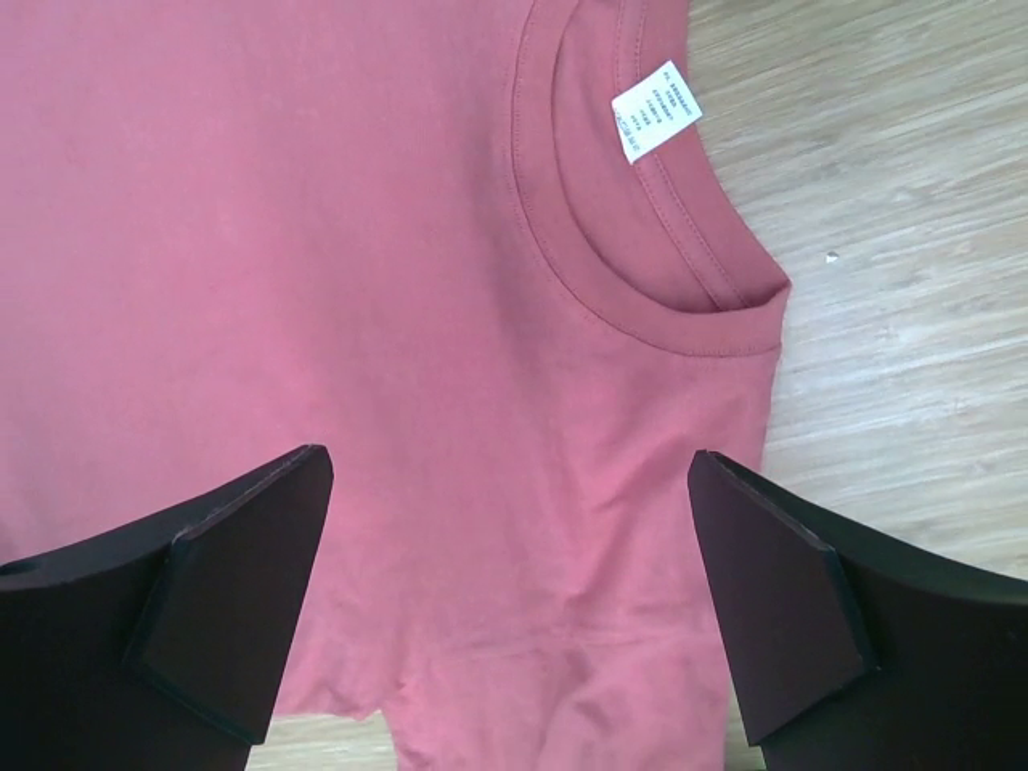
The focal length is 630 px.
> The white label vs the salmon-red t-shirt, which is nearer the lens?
The white label is in front.
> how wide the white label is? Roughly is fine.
Looks like 3 centimetres.
